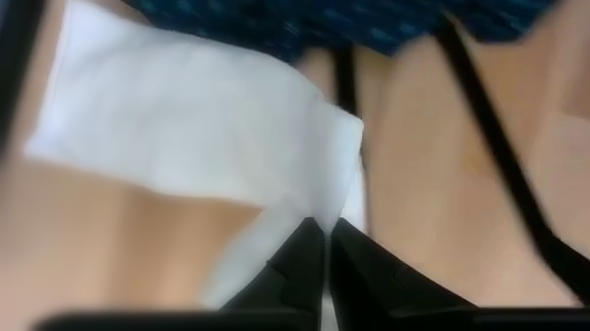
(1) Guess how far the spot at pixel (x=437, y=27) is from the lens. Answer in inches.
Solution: 7.6 inches
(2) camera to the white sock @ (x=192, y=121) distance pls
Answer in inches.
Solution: 6.7 inches
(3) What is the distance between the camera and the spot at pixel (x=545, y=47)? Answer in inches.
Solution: 7.8 inches
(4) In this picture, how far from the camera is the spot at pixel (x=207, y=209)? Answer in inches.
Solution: 7.4 inches
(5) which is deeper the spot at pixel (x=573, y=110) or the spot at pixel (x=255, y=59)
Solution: the spot at pixel (x=573, y=110)
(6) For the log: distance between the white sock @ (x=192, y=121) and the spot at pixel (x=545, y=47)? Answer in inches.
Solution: 7.5 inches
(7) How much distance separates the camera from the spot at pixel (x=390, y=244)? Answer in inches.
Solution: 7.5 inches
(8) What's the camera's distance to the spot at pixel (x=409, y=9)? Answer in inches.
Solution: 7.1 inches
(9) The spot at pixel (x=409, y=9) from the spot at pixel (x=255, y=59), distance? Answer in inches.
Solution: 3.1 inches
